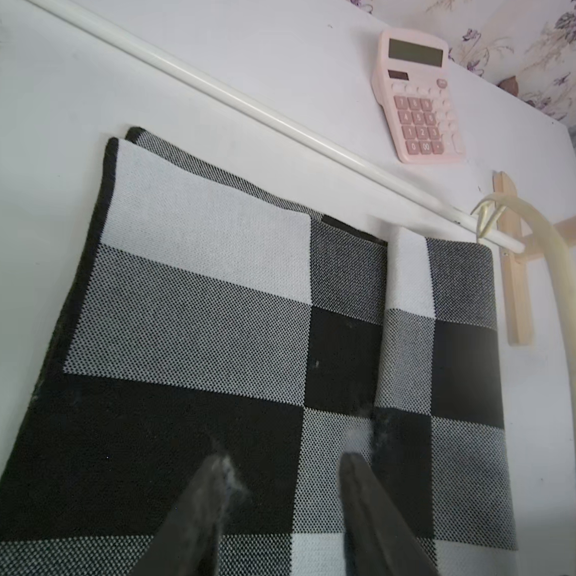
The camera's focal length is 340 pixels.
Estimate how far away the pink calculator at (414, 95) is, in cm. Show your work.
Actual size ≈ 15.1 cm
Endpoints: (404, 29), (425, 163)
Size in pixels = √((425 − 404)² + (163 − 29)²) = 136 px
Depth = focal length × actual size / size in pixels = 340 × 15.1 / 136 = 37.8 cm
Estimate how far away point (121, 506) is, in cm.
18.9
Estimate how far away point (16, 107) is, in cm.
23.4
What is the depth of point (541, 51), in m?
0.548
